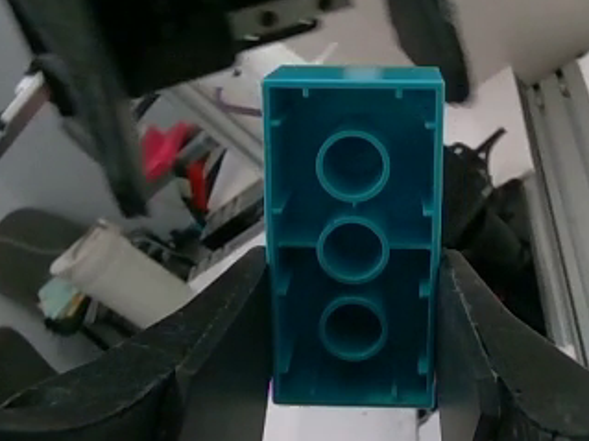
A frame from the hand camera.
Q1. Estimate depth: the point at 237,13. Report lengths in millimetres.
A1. Somewhere near 245 millimetres.

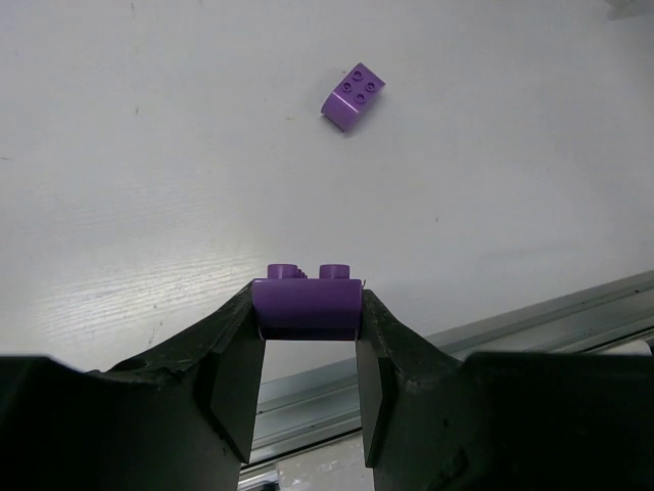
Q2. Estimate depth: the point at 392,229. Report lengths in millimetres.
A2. Somewhere near 395 millimetres.

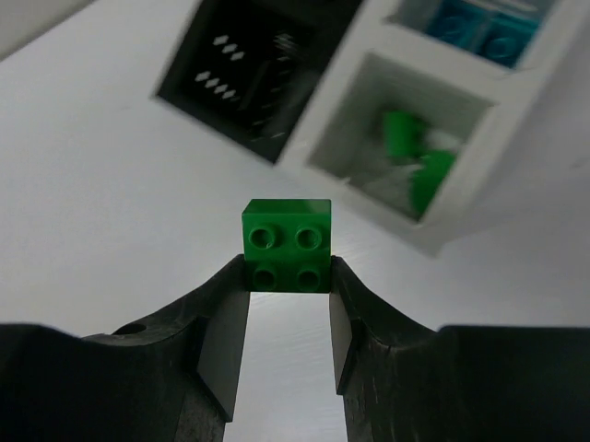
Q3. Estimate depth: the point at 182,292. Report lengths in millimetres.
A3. Somewhere near 390 millimetres.

